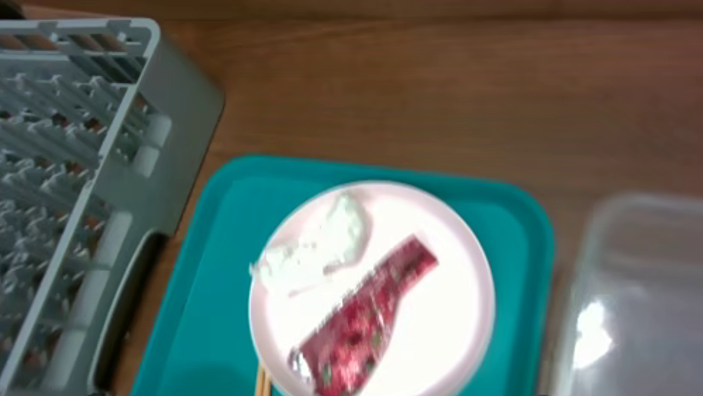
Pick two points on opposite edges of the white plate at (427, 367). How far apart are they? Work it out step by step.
Actual span ≈ 18.4 cm
Edge pixels: (250, 305), (493, 305)
Span in pixels = 493 − 250 = 243 px
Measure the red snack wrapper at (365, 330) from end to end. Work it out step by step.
Actual span ≈ 13.1 cm
Edge pixels: (312, 385), (435, 259)
Span in pixels = √((435 − 312)² + (385 − 259)²) = 176 px
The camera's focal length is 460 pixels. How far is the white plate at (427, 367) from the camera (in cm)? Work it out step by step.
Depth = focal length × actual span ÷ span in pixels = 460 × 18.4 ÷ 243 = 34.8 cm
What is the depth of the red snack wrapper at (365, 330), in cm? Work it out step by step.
Depth = focal length × actual span ÷ span in pixels = 460 × 13.1 ÷ 176 = 34.2 cm
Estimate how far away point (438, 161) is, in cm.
38.6
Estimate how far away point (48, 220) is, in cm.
48.5
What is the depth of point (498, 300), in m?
0.335
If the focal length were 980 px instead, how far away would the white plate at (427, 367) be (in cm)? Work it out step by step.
Depth = focal length × actual span ÷ span in pixels = 980 × 18.4 ÷ 243 = 74.2 cm
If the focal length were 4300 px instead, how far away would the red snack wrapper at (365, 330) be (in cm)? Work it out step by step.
Depth = focal length × actual span ÷ span in pixels = 4300 × 13.1 ÷ 176 = 320.1 cm
